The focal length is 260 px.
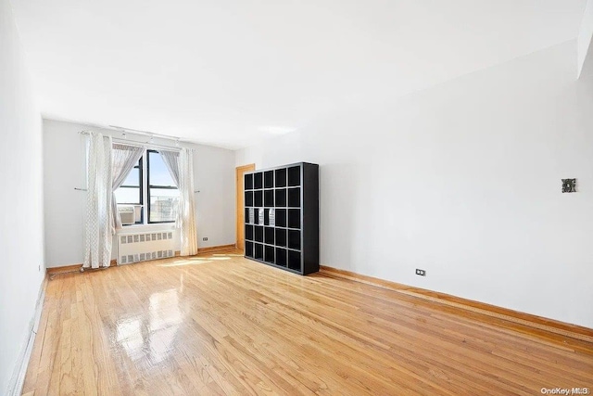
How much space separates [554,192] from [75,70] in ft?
17.0

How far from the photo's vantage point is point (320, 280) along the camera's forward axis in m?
4.05

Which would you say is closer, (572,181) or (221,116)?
(572,181)

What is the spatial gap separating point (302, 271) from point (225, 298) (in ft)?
4.77

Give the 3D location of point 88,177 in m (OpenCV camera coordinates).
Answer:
(-3.83, -0.38, 4.71)

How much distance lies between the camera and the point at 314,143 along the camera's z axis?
4750 mm

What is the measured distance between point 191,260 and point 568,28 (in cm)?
633

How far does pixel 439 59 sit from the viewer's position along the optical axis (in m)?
2.71

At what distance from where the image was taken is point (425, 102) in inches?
132

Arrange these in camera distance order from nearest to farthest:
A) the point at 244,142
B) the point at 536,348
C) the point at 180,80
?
the point at 536,348 < the point at 180,80 < the point at 244,142

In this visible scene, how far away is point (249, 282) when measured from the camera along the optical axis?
3.94 metres

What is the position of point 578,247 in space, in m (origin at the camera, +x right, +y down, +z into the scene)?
(2.61, 0.45, 2.36)

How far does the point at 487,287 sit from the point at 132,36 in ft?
14.3

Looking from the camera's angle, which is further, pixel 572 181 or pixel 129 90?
pixel 129 90

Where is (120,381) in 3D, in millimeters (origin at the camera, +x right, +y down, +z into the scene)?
(-1206, 1260, 1753)

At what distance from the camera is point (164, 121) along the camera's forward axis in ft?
15.0

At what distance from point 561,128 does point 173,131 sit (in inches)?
229

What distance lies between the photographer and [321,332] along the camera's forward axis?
2418 millimetres

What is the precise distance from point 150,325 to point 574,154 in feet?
14.4

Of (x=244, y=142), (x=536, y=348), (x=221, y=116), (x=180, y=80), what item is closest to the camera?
(x=536, y=348)

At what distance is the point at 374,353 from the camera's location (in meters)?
2.08

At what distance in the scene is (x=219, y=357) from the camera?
79.7 inches

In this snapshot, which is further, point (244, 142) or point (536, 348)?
point (244, 142)
